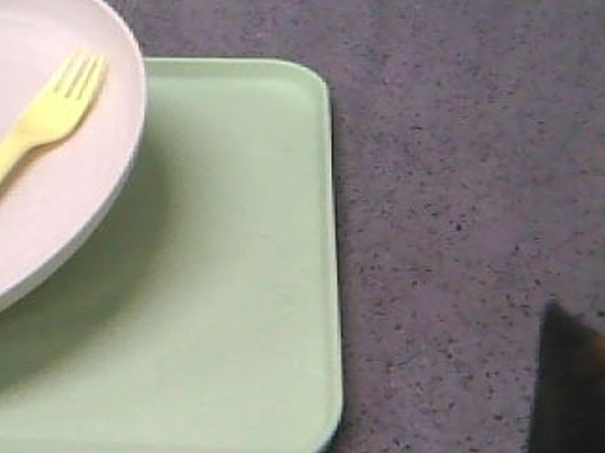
What is the depth value of the surface at <293, 103>? No need to be exact.
50 cm or so.
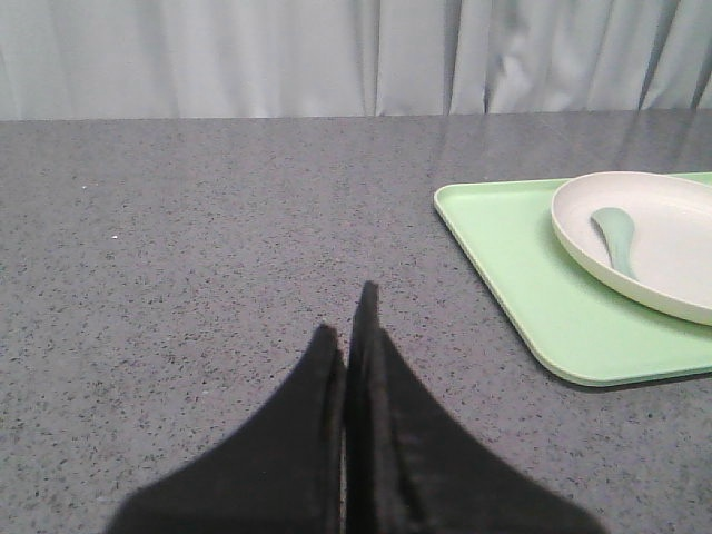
What is the depth value of the surface at <373, 350>? No need to be exact.
10 cm or so.
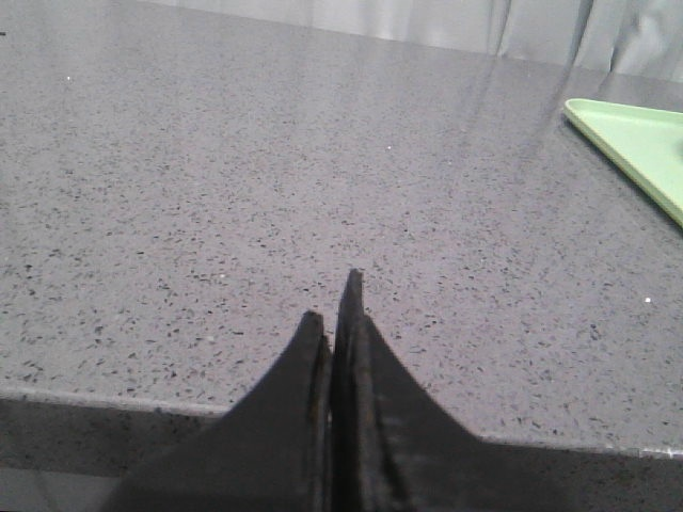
What is the depth value of the surface at <482, 406>? No need to be exact.
18 cm or so.
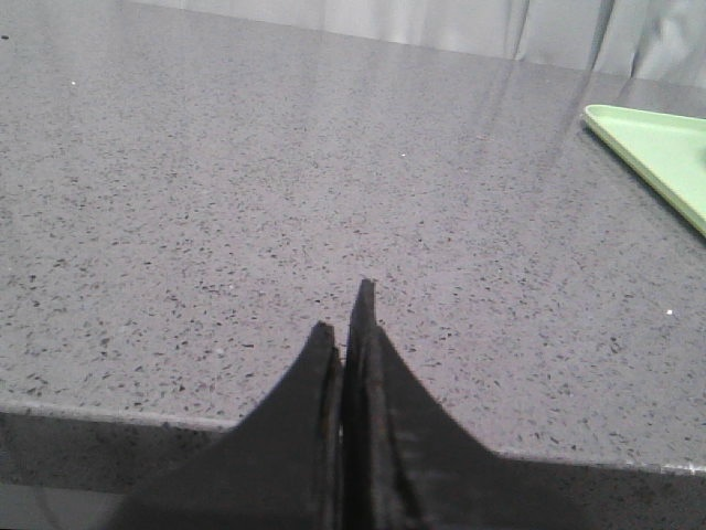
What is the depth value of the surface at <84, 314>? No need to be exact.
20 cm or so.
